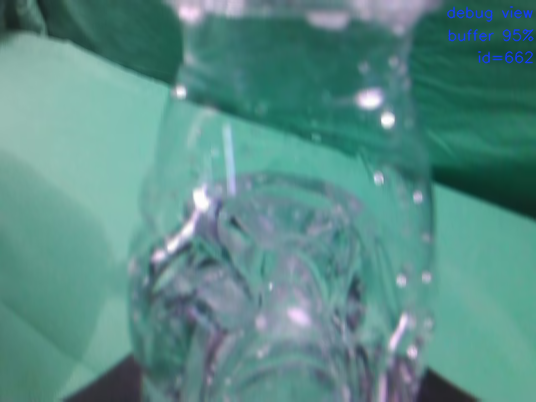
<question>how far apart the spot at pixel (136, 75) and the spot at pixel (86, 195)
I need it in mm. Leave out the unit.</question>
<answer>271</answer>
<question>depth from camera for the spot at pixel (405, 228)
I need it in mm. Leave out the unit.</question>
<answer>387</answer>
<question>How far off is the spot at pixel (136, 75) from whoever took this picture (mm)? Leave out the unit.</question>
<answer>600</answer>
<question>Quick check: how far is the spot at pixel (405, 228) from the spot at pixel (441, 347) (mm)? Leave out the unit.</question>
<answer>119</answer>
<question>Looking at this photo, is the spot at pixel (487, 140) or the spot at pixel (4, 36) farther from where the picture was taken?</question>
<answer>spot at pixel (4, 36)</answer>
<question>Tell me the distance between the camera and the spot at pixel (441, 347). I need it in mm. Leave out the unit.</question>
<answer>295</answer>
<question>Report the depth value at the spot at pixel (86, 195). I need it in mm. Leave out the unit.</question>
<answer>389</answer>
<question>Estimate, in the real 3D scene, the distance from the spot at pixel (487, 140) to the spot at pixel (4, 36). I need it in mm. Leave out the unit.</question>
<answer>738</answer>
